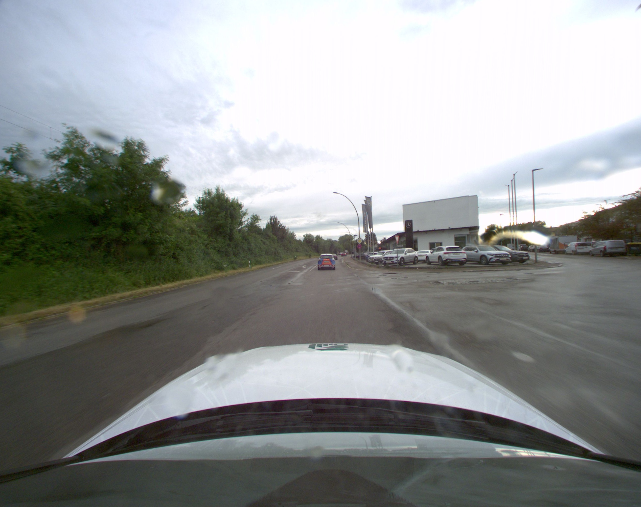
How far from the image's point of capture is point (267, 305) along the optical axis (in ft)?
24.0

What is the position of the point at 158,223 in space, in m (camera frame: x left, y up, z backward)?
(10.76, 1.83, -15.50)

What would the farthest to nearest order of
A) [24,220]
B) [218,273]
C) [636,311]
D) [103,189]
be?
[218,273]
[103,189]
[24,220]
[636,311]

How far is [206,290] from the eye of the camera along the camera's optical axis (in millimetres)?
11559

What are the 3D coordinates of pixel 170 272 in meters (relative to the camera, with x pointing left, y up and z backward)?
(10.41, -1.33, -16.13)

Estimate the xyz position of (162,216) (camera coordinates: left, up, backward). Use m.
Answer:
(10.18, 2.17, -15.02)

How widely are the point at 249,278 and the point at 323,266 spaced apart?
7.19 metres

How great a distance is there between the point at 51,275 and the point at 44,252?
5.21 feet

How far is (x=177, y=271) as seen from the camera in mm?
16675

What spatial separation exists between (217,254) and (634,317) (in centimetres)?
2720

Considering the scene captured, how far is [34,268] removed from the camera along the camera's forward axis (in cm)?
992

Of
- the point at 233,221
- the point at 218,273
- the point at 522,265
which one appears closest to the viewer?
the point at 522,265

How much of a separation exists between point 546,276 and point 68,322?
18.7 metres

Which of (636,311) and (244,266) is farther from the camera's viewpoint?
(244,266)

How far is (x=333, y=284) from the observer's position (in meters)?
12.3

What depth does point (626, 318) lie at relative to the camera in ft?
16.4

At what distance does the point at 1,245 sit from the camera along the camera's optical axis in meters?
9.21

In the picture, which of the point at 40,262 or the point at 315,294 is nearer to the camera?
the point at 315,294

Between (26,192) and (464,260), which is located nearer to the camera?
(26,192)

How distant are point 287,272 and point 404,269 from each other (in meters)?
9.97

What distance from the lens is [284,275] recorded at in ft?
59.9

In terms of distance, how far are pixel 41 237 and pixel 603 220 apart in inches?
2150

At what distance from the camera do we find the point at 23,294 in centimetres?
829
